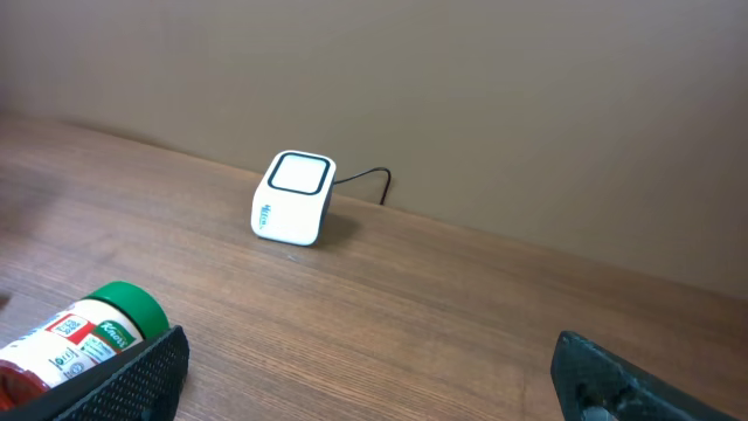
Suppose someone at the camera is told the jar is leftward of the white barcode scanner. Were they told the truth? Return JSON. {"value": "yes"}
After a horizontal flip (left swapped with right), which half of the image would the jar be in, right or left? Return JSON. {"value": "right"}
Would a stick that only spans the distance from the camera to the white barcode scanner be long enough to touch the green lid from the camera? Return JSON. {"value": "yes"}
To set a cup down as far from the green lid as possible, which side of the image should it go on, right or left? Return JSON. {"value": "right"}
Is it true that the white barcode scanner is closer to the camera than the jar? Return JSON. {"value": "no"}
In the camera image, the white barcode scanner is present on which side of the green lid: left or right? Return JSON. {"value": "right"}
